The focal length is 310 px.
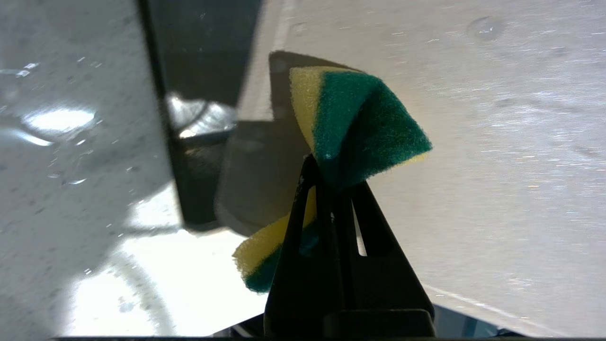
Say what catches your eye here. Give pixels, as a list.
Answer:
- sponge (350, 123)

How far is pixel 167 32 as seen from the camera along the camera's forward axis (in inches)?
7.43

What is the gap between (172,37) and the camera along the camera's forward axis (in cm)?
19.1

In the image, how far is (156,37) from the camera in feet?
0.61

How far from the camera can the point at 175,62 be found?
195 millimetres

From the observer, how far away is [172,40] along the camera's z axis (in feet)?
0.63

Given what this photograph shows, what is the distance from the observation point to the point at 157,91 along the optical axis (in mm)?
194

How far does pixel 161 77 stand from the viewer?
7.61 inches
